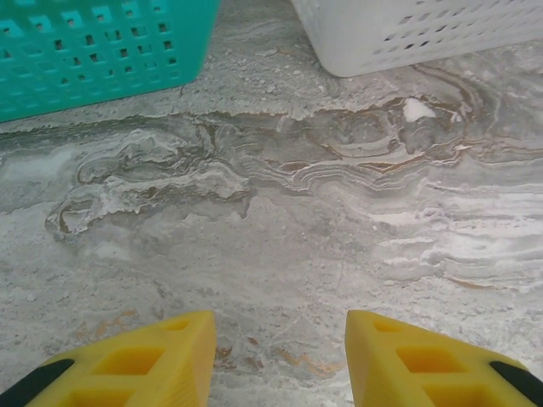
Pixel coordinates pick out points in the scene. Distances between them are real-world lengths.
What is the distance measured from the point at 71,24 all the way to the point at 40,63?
2.9 cm

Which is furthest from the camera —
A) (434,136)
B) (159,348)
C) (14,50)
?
(434,136)

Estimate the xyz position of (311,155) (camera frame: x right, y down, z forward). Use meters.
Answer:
(0.021, -0.029, 0.197)

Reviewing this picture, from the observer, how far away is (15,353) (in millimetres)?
146

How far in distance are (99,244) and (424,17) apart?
195 millimetres

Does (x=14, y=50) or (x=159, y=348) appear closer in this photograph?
(x=159, y=348)

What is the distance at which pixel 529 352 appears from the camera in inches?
6.72

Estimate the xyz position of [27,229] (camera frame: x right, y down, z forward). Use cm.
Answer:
(-12.4, 1.3, 16.5)

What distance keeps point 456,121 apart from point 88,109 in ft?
0.75

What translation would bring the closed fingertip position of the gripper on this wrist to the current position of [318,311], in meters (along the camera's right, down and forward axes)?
(0.020, 0.019, 0.074)

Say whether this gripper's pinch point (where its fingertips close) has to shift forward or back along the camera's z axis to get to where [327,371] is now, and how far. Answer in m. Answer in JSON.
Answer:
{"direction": "forward", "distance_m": 0.065}

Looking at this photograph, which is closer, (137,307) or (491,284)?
(137,307)

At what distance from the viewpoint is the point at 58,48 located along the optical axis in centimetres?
13.7

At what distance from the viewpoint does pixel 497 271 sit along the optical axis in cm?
18.4

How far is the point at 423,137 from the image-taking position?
0.21 meters

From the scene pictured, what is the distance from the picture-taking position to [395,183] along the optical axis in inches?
7.74

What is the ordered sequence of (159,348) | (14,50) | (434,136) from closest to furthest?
(159,348) → (14,50) → (434,136)

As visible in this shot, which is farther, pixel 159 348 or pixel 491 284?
pixel 491 284

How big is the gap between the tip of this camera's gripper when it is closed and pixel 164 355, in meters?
0.04

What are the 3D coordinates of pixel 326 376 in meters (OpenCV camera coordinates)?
(0.024, 0.082, 0.157)

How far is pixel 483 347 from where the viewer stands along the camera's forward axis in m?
0.17

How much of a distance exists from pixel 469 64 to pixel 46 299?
0.30 meters

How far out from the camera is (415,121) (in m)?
0.21

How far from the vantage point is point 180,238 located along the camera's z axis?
0.17 meters

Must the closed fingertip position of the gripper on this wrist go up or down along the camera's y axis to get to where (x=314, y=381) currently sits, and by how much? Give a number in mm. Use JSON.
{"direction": "down", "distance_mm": 49}

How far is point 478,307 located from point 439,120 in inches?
4.61

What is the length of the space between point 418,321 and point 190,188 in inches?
5.47
